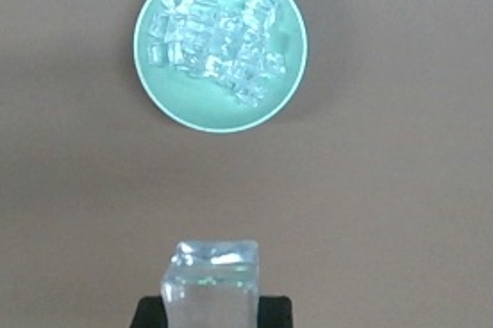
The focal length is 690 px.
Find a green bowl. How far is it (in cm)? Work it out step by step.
Location: (197, 102)
Opposite edges: (134, 47), (306, 47)
Size in pixels = 306 − 134 = 172 px
Real size ≈ 13.5 cm
Distance from the camera = focal length × real size ÷ size in pixels = 690 × 13.5 ÷ 172 = 54.2 cm
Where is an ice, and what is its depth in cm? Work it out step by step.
Location: (209, 286)
Opposite edges: (167, 311), (256, 311)
Size in pixels = 256 − 167 = 89 px
Real size ≈ 2.0 cm
Distance from the camera = focal length × real size ÷ size in pixels = 690 × 2.0 ÷ 89 = 15.5 cm
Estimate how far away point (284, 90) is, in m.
0.556
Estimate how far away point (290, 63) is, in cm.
56.1
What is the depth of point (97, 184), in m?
0.607
